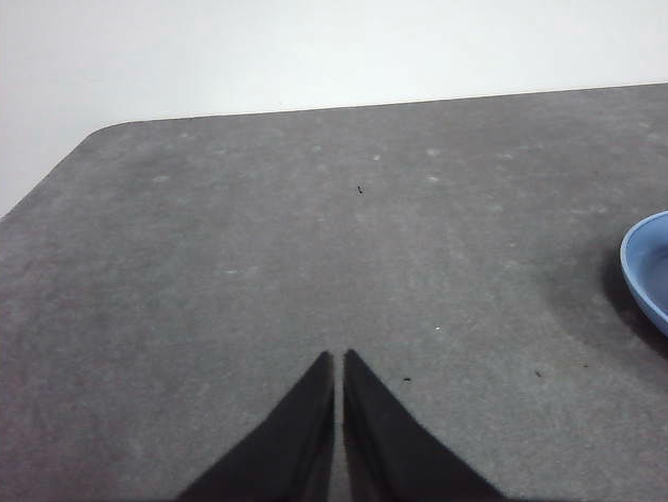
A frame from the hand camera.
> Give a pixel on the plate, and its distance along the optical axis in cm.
(652, 265), 34.3 cm
